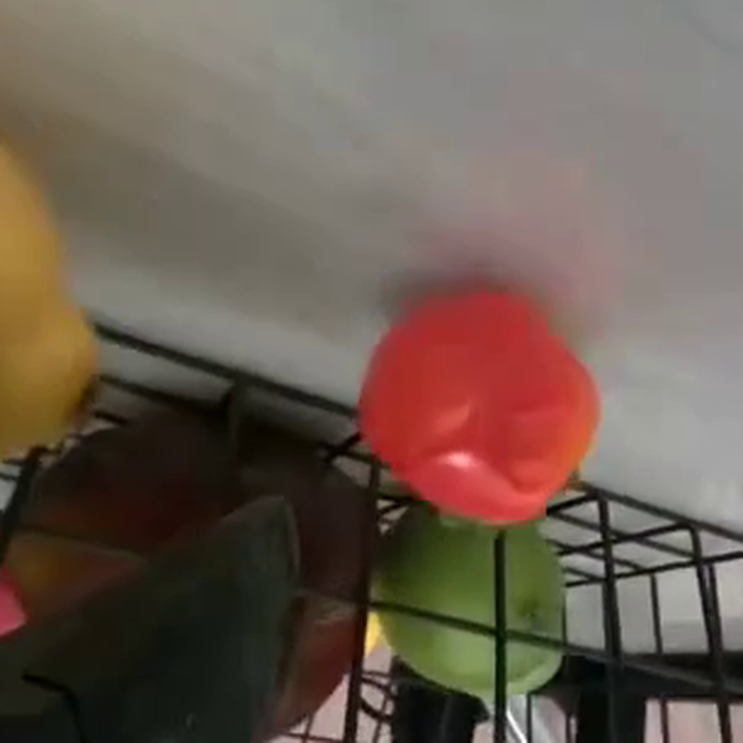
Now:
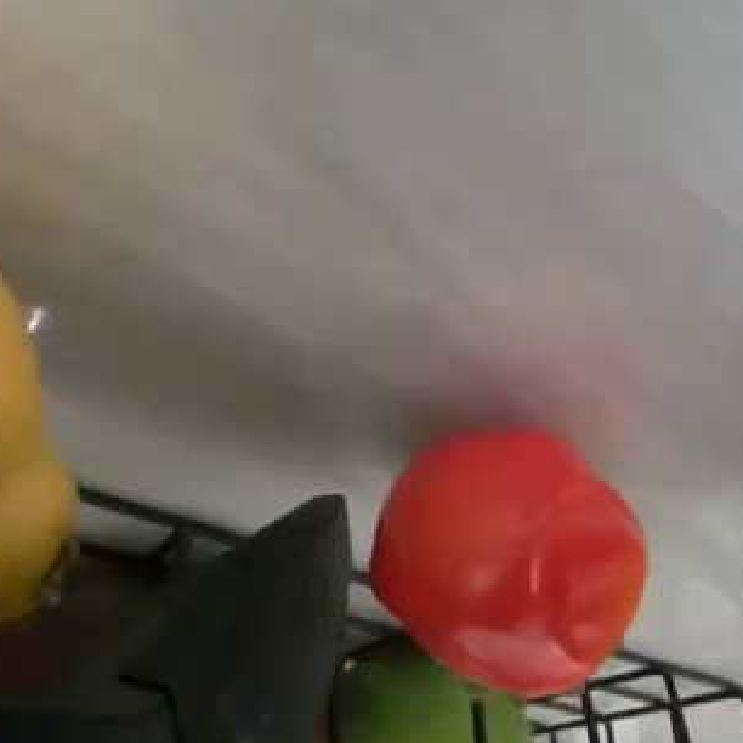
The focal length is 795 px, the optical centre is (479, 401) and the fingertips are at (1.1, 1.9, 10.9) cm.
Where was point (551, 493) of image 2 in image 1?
[507, 368]
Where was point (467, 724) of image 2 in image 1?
[489, 557]
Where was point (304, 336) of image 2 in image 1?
[301, 217]
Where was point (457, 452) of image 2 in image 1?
[427, 324]
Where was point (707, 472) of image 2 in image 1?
[705, 332]
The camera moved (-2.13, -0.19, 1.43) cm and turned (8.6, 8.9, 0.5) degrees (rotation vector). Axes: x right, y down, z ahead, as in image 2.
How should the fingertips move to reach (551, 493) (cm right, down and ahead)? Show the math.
Same point in image 1: (507, 368)
Lens distortion: small
Without the rotation = (507, 368) rotated by (-8.6, -8.9, -0.5) degrees = (383, 488)
Disparity in x = 383 - 551 = -168 px
Pixels from centre = 383 - 479 = -96 px
Depth = (focal length * move right - pixels from centre * move ahead) / disparity = (795 * (-2.13) - (-96) * 1.43) / (-168) = (-1693.35 - (-137.28)) / (-168) = -1556.07 / (-168) = 9.3 cm
Right of the camera = (x - centre x) * depth / focal length = (551 - 479) * 9.3 / 795 = 0.8 cm
Down from the camera = (y - centre y) * depth / focal length = (493 - 401) * 9.3 / 795 = 1.1 cm
From the fingertips = (right, down, depth) - fingertips = (0.8, 1.1, 9.3) - (1.1, 1.9, 10.9) = (-0.3, -0.8, -1.6) cm
Would the fingertips close on that exact spot? maybe
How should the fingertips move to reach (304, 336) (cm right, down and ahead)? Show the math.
Same point in image 1: (301, 217)
Lens distortion: small
Without the rotation = (301, 217) rotated by (-8.6, -8.9, -0.5) degrees = (170, 336)
Disparity in x = 170 - 304 = -134 px
Pixels from centre = 170 - 479 = -309 px
Depth = (focal length * move right - pixels from centre * move ahead) / disparity = (795 * (-2.13) - (-309) * 1.43) / (-134) = (-1693.35 - (-441.87)) / (-134) = -1251.48 / (-134) = 9.3 cm
Right of the camera = (x - centre x) * depth / focal length = (304 - 479) * 9.3 / 795 = -2.0 cm
Down from the camera = (y - centre y) * depth / focal length = (336 - 401) * 9.3 / 795 = -0.8 cm
From the fingertips = (right, down, depth) - fingertips = (-2.0, -0.8, 9.3) - (1.1, 1.9, 10.9) = (-3.1, -2.7, -1.6) cm
Would the fingertips close on that exact spot? no
